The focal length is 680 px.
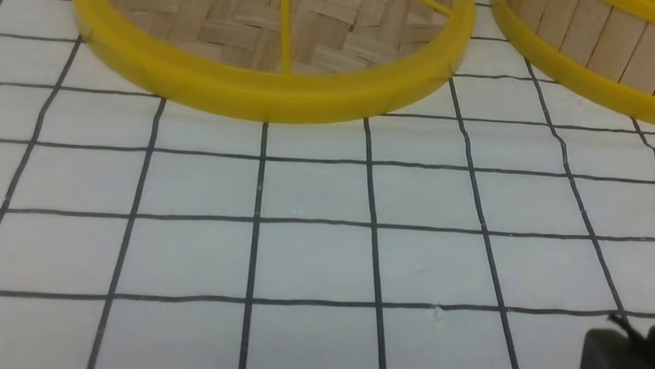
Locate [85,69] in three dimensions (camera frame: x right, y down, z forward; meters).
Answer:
(-0.116, -0.055, 0.340)

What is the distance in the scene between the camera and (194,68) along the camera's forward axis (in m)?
0.317

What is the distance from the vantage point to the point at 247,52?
0.325 meters

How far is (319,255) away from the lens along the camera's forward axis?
27.1 cm

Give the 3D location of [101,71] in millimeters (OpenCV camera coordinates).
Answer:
(-109, -54, 340)

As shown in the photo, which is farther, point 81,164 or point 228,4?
point 228,4

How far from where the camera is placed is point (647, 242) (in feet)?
0.964

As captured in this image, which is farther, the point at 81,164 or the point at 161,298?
the point at 81,164

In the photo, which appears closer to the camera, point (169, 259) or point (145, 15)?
point (169, 259)

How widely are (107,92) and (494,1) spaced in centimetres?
23.3

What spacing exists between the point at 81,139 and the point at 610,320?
0.763ft

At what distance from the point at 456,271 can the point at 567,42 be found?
162 mm

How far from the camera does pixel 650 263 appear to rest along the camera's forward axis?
0.285m

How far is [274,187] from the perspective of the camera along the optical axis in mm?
296

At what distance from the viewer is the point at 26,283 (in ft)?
0.822

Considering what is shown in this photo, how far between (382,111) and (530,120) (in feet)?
0.256

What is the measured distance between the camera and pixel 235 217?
0.923 ft
